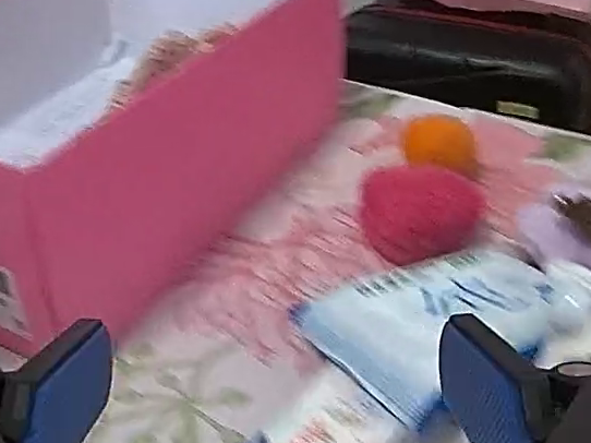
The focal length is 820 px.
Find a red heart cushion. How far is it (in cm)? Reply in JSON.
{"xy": [419, 210], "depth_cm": 39.8}
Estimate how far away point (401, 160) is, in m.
0.497
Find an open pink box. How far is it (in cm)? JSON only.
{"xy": [109, 160], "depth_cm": 32.7}
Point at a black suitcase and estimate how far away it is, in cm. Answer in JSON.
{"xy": [470, 50], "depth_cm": 98.4}
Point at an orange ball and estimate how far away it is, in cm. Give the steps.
Position in the image: (438, 140)
Endpoints: (402, 133), (478, 152)
Span in pixels = √((478 − 402)² + (152 − 133)²) = 78 px
Physical span ≈ 4.6 cm
Distance = focal length × physical span / span in pixels = 820 × 4.6 / 78 = 48.4 cm
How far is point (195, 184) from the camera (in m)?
0.391
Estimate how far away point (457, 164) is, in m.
0.454
